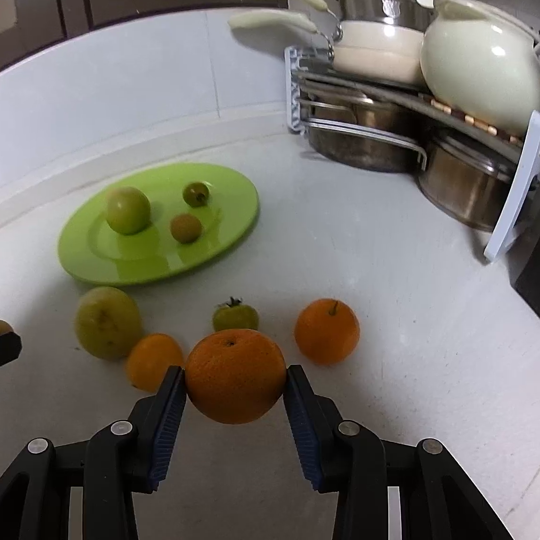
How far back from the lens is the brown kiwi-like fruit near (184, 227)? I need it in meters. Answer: 0.251 meters
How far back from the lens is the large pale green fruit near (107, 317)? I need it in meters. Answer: 0.166 meters
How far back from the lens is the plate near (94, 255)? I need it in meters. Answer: 0.262 meters
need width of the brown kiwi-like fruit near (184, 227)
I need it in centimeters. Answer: 2.8 centimeters
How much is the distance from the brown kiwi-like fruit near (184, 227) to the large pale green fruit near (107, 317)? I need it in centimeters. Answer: 11.6 centimeters
